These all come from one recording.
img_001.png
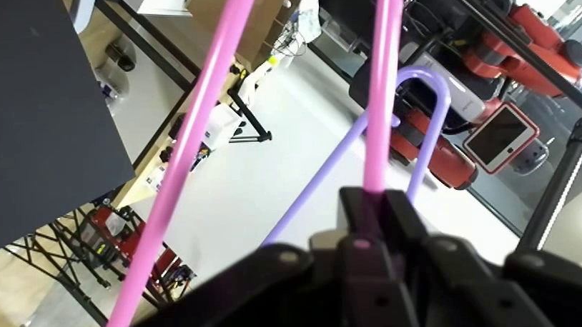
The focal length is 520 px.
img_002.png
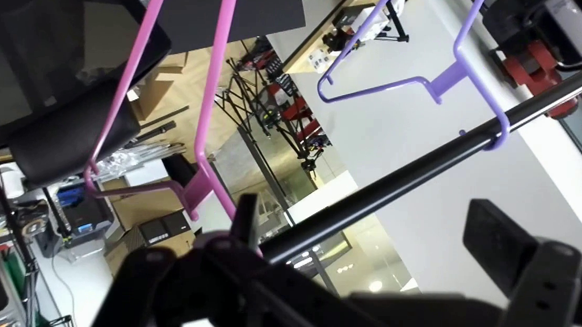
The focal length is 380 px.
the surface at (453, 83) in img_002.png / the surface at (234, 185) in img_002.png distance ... 499 cm.
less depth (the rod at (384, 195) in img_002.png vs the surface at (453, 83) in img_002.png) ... The rod at (384, 195) in img_002.png.
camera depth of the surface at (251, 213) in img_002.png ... 14 cm.
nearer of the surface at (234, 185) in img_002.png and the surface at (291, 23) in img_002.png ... The surface at (291, 23) in img_002.png.
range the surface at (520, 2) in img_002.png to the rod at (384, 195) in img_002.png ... 224 cm.
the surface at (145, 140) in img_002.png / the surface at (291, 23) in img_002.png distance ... 293 cm.
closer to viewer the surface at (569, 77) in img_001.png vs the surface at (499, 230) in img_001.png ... The surface at (569, 77) in img_001.png.
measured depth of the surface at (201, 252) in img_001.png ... 253 cm.
